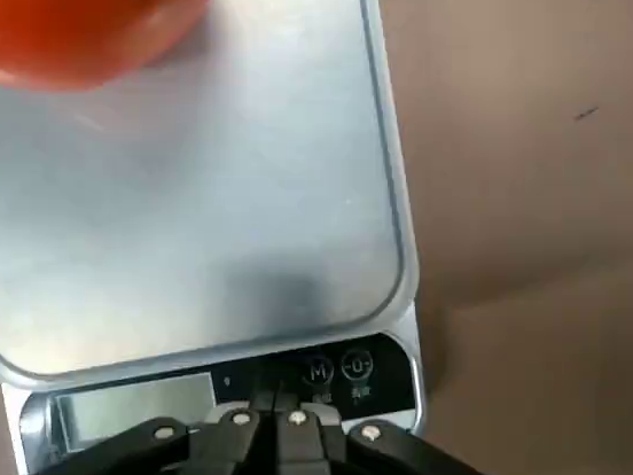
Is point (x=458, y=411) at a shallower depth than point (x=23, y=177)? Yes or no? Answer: no
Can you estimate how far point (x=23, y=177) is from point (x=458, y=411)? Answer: The distance is about 18.6 cm.
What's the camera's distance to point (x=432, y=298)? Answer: Estimated at 18.8 cm.
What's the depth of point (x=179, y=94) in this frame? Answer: Estimated at 13.9 cm.
